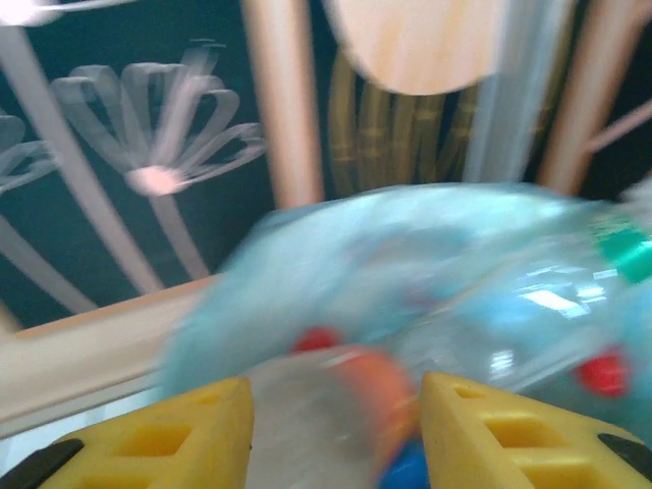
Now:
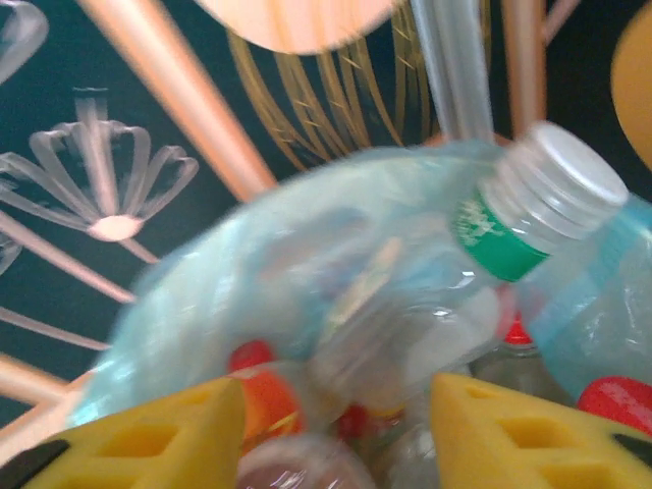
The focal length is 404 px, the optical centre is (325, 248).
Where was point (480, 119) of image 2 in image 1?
hidden
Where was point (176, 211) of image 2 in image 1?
[223, 186]
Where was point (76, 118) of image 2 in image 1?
[181, 63]
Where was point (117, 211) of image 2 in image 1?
[171, 162]
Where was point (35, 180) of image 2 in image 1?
[114, 102]
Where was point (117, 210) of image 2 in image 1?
[172, 161]
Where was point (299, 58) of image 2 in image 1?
[383, 94]
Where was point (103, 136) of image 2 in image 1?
[198, 87]
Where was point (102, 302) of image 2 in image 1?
[106, 250]
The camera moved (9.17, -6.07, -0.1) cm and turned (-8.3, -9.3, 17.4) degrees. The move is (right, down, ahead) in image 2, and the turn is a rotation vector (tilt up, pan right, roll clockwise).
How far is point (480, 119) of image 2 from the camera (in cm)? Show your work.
Match in image 1: hidden, so can't triangulate
Depth by eye ≈ 46.3 cm
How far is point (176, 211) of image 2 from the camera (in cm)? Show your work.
Match in image 1: (223, 186)
Lens distortion: small
Without the rotation = (223, 186) rotated by (8.3, 9.3, -17.4) degrees = (265, 152)
Disparity in x = 265 − 176 = 89 px
Pixels from centre = 265 − 325 = -60 px
Depth = (focal length × move right − pixels from centre × move ahead) / disparity = (404 × 9.17 − (-60) × (-0.1)) / 89 = (3704.68 − 6) / 89 = 3698.68 / 89 = 41.6 cm
